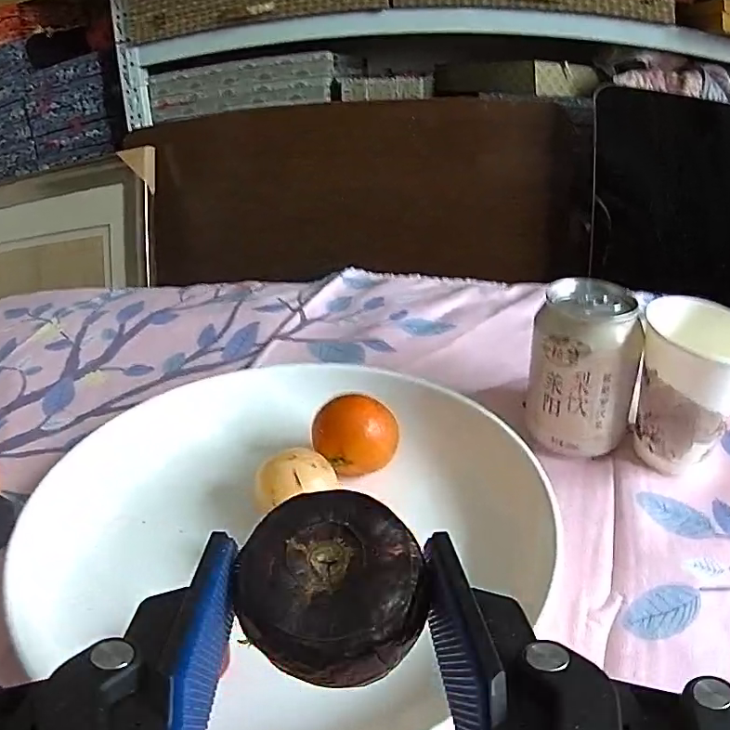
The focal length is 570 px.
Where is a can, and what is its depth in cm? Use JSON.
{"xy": [588, 334], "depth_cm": 27.4}
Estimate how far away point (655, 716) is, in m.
0.066
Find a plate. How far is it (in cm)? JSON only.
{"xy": [119, 527], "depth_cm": 28.7}
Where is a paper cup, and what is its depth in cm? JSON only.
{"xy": [686, 363], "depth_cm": 24.7}
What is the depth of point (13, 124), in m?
1.185
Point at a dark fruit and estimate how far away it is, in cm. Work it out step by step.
Location: (330, 585)
Endpoints: (266, 655), (400, 521)
Size in the image = √((400 − 266)² + (655 − 521)²) = 190 px
True size ≈ 3.8 cm
Depth = focal length × true size ÷ size in the image = 570 × 3.8 ÷ 190 = 11.4 cm
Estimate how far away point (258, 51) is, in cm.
100.3
